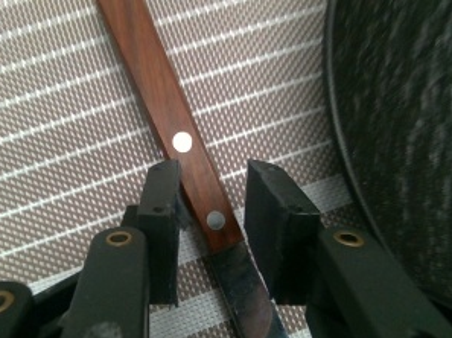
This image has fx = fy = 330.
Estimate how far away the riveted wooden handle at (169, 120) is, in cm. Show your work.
Actual span ≈ 1.3 cm
Edges: (152, 128), (189, 112)
Span in pixels = √((189 - 152)² + (128 - 112)²) = 40 px
Depth = focal length × actual span / span in pixels = 330 × 1.3 / 40 = 10.7 cm
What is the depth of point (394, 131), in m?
0.105
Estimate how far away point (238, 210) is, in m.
0.115
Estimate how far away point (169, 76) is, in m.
0.110
